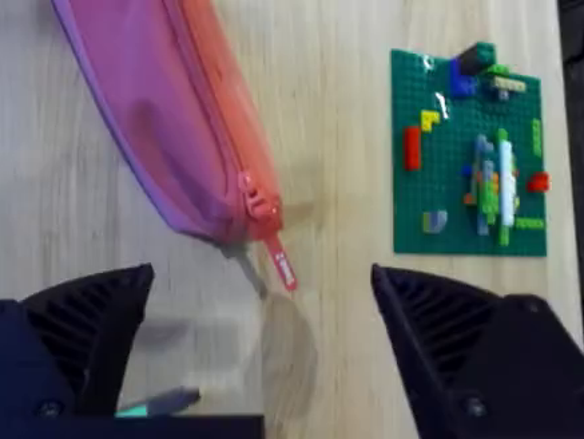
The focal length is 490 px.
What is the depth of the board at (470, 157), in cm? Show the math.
True size ~ 16.4 cm
Endpoints: (468, 48), (472, 255)
Apparent size = sqrt((472 - 468)**2 + (255 - 48)**2) = 207 px
Depth = focal length * true size / apparent size = 490 * 16.4 / 207 = 38.8 cm
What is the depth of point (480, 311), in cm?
14.2
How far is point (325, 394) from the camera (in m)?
0.348
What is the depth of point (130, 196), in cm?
30.8
